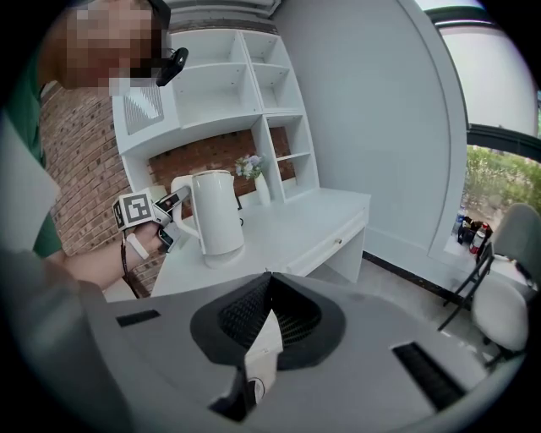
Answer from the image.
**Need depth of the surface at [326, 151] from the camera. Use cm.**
~97.8cm

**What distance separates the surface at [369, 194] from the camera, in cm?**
~80.7cm

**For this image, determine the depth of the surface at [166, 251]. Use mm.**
~263mm

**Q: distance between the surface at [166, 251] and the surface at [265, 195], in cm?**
~62.6cm

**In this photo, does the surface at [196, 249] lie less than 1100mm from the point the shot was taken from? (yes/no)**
yes

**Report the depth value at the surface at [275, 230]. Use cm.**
~51.7cm

